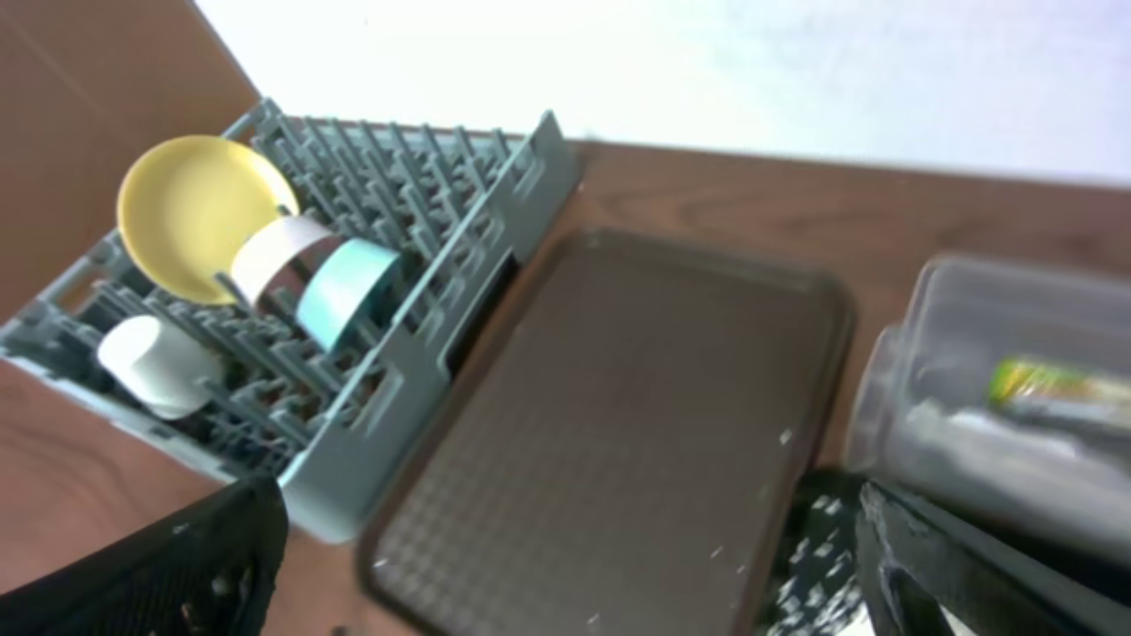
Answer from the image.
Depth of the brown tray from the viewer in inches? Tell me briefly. Estimated at 17.3in.
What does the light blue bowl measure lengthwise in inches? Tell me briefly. I'd guess 4.0in.
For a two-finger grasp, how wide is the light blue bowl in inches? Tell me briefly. 2.3in or so.
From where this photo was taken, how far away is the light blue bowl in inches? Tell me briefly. Somewhere near 20.0in.
